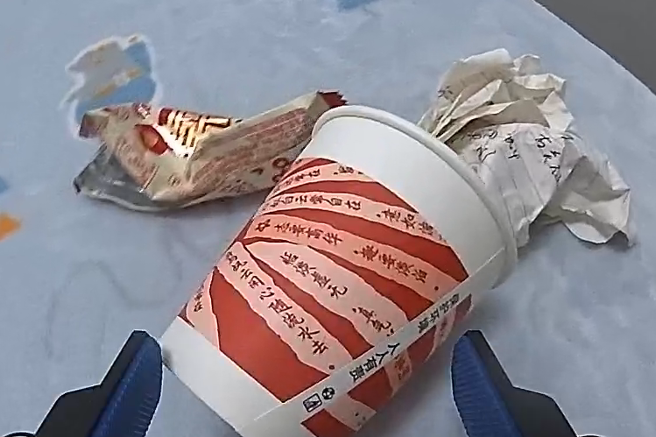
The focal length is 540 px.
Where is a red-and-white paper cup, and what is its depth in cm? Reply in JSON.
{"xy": [378, 240], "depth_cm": 11.9}
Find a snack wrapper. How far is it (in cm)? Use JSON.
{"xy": [159, 157], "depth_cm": 20.1}
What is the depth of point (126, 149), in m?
0.195
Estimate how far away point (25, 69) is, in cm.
28.7
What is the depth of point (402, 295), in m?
0.119
